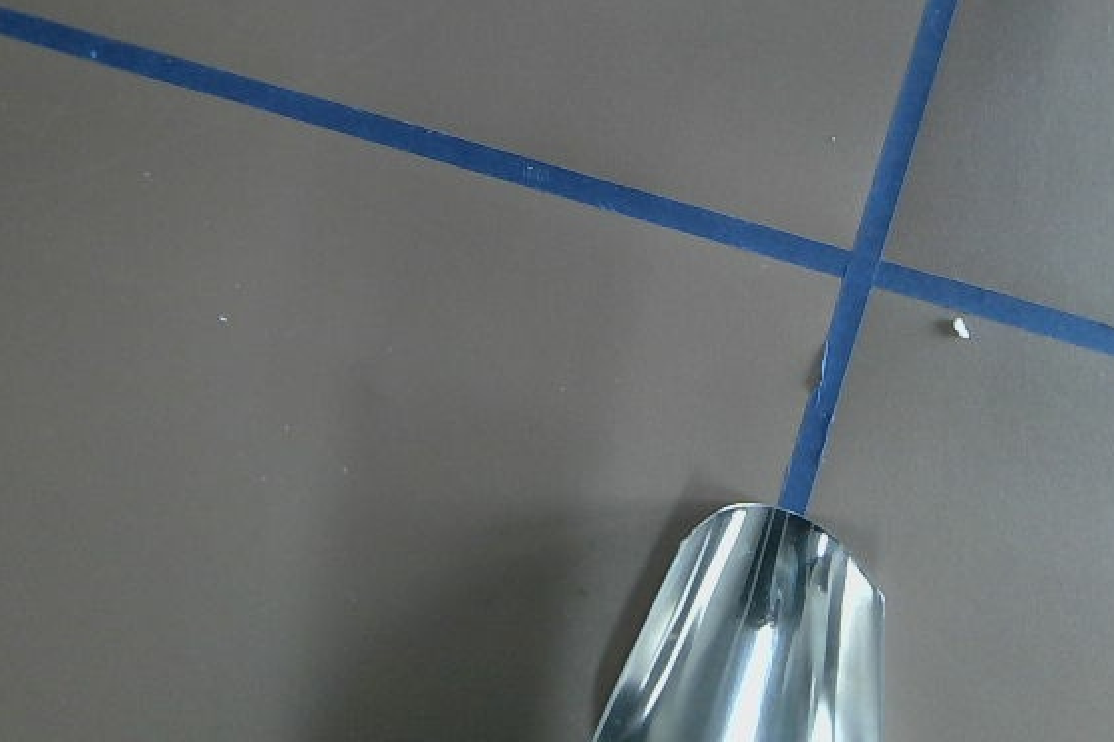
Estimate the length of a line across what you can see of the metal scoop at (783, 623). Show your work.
Actual size ≈ 8.3 cm
Edges: (645, 623), (882, 623)
Size in the image = 882 - 645 = 237 px
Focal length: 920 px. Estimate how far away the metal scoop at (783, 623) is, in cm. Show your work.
Distance from the camera = focal length · actual size / size in the image = 920 · 8.3 / 237 = 32.2 cm
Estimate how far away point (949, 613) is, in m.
0.325
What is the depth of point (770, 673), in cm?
31.0
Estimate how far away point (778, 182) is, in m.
0.329
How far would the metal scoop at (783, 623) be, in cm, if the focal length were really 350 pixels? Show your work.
Distance from the camera = focal length · actual size / size in the image = 350 · 8.3 / 237 = 12.3 cm
